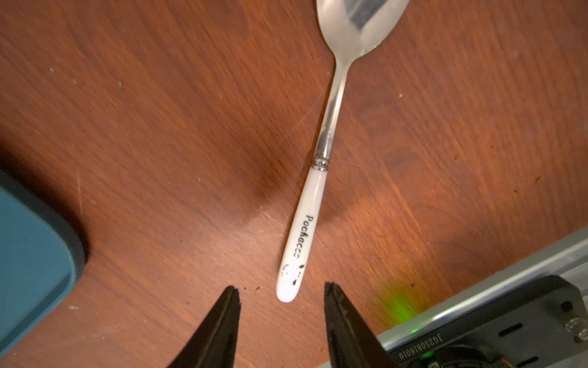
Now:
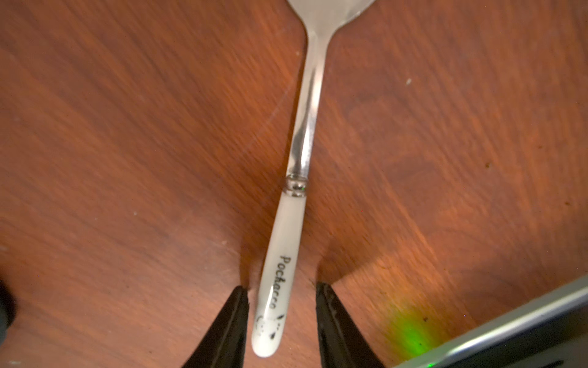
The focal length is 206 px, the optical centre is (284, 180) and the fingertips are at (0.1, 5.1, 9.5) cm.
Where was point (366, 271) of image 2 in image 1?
[367, 238]
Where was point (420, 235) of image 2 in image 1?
[408, 210]
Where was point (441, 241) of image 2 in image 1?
[424, 216]
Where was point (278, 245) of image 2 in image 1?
[304, 207]
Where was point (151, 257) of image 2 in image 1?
[204, 216]
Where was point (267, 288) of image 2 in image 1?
[293, 240]
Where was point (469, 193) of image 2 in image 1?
[443, 179]
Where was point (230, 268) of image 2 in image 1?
[263, 229]
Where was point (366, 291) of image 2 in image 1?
[366, 256]
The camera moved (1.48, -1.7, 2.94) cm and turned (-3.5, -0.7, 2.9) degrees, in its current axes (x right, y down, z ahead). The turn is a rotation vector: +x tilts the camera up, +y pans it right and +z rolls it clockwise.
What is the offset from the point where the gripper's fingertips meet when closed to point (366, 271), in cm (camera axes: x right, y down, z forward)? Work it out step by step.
In image 1: (367, 238)
Lens distortion: small
Without the rotation = (367, 238) rotated by (3.5, 0.7, -2.9) degrees = (371, 221)
Shift in y = 221 - 271 = -50 px
Pixels from centre = 221 - 180 = 41 px
Depth = (focal length * move down - pixels from centre * move ahead) / shift = (206 * (-1.7) - 41 * 2.94) / (-50) = (-350.2 - 120.54) / (-50) = -470.74 / (-50) = 9.4 cm
Right of the camera ~ 3.8 cm
Down from the camera ~ 3.9 cm
From the fingertips = (right, down, depth) - fingertips = (3.8, 3.9, 9.4) - (0.1, 5.1, 9.5) = (3.7, -1.2, -0.1) cm
Between the fingers? maybe
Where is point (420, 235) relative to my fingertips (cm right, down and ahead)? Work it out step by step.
In image 1: (408, 210)
Lens distortion: small
Without the rotation = (408, 210) rotated by (3.5, 0.7, -2.9) degrees = (412, 191)
Shift in y = 191 - 235 = -44 px
Pixels from centre = 191 - 180 = 11 px
Depth = (focal length * move down - pixels from centre * move ahead) / shift = (206 * (-1.7) - 11 * 2.94) / (-44) = (-350.2 - 32.34) / (-44) = -382.54 / (-44) = 8.7 cm
Right of the camera = (x - centre x) * depth / focal length = (420 - 284) * 8.7 / 206 = 5.7 cm
Down from the camera = (y - centre y) * depth / focal length = (235 - 180) * 8.7 / 206 = 2.3 cm
From the fingertips = (right, down, depth) - fingertips = (5.7, 2.3, 8.7) - (0.1, 5.1, 9.5) = (5.6, -2.8, -0.8) cm
Between the fingers? no
